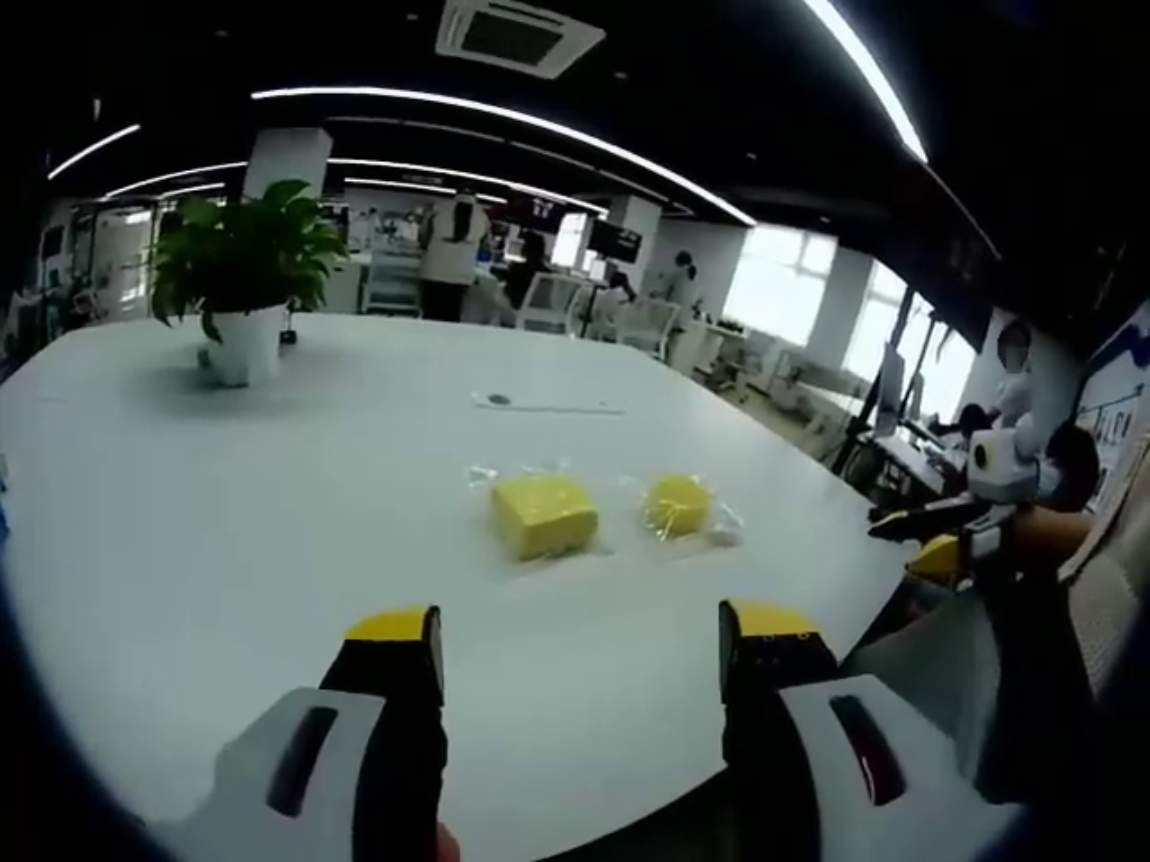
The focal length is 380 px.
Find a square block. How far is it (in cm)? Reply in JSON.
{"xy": [545, 512], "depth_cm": 34.2}
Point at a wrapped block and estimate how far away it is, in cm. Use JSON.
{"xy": [678, 503], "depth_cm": 42.4}
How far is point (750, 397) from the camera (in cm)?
450.8
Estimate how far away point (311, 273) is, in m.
0.45
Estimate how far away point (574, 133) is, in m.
3.47
